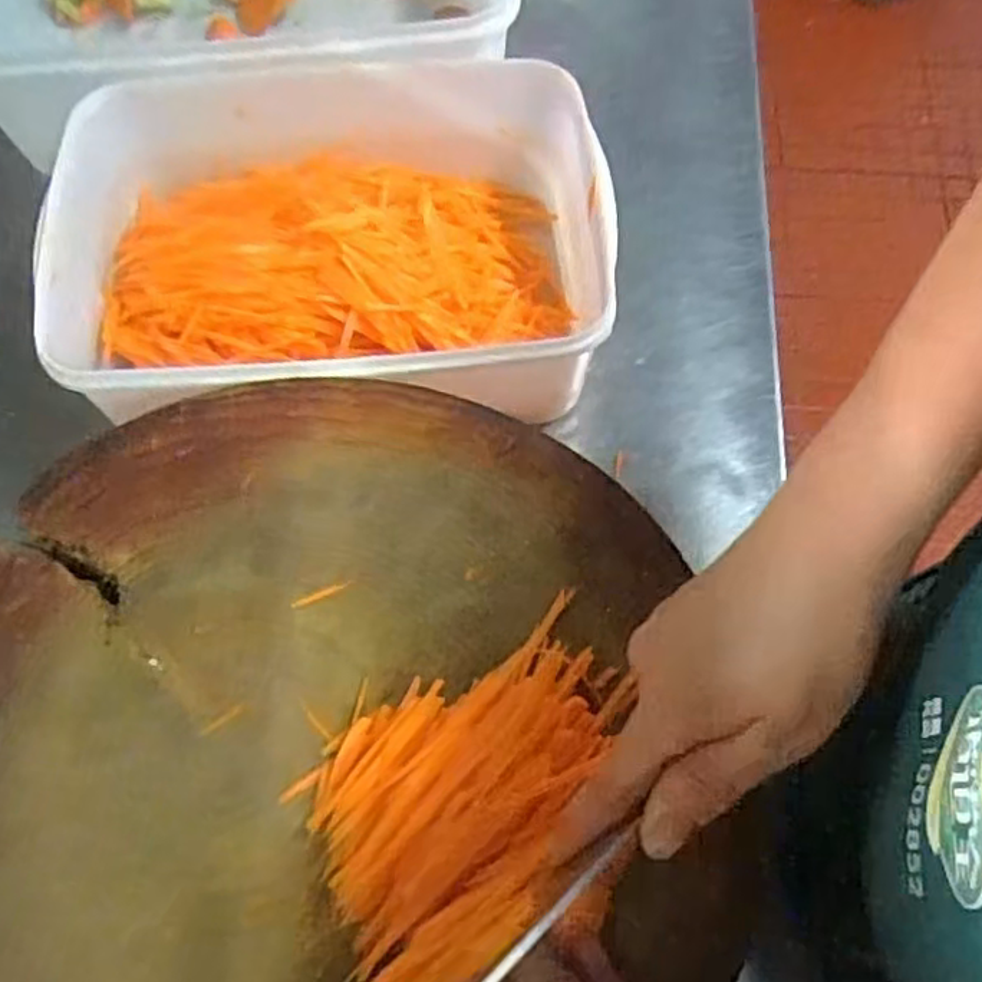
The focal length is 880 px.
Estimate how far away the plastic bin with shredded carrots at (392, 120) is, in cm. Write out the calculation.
Edge pixels: (31, 253), (619, 249)
Physical span ≈ 37.5 cm
Apparent span = √((619 - 31)² + (253 - 249)²) = 588 px
Depth = focal length × physical span / apparent span = 880 × 37.5 / 588 = 56.1 cm
